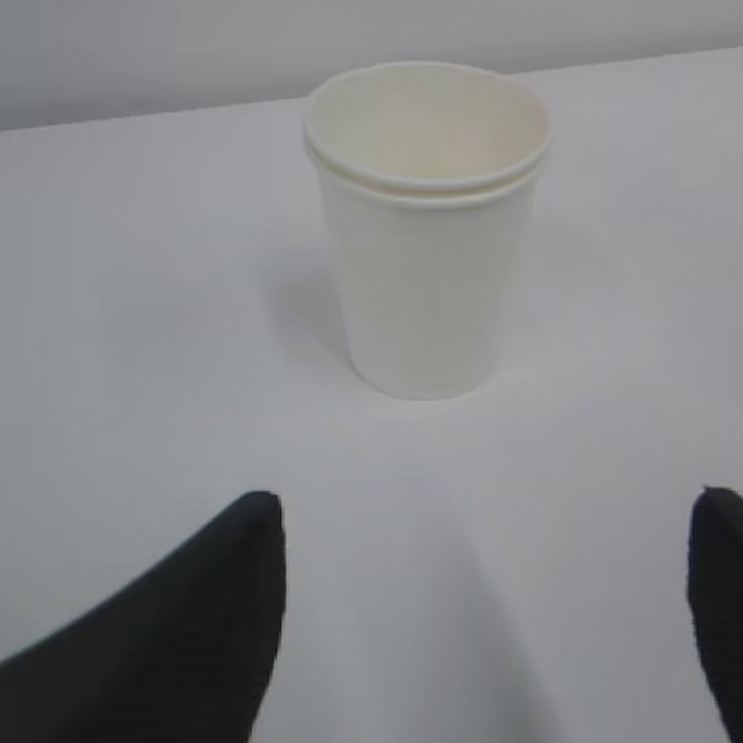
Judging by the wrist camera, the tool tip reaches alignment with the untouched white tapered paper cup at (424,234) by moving up.
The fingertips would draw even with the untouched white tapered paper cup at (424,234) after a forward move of 93 millimetres.
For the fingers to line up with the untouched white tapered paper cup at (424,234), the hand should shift 16 millimetres left.
